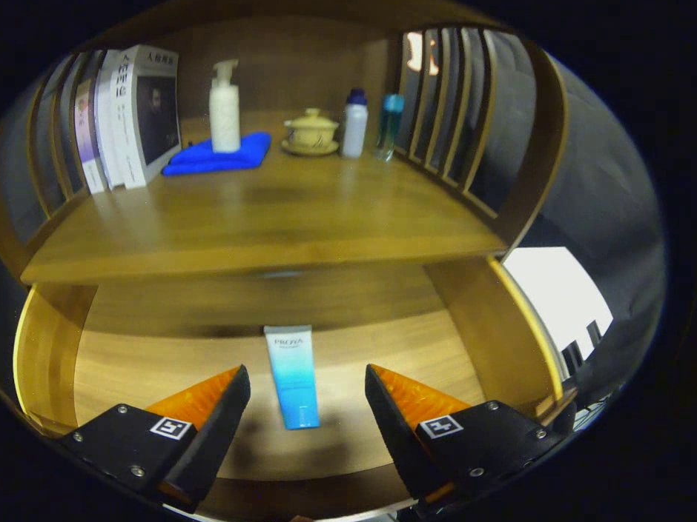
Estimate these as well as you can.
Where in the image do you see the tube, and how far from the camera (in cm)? (292,376), 19.4cm
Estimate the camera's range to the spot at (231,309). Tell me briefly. That's 23.9cm.
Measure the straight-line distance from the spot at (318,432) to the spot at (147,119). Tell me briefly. Roughly 46.1cm in a straight line.
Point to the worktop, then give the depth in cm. (270,222), 19.0cm
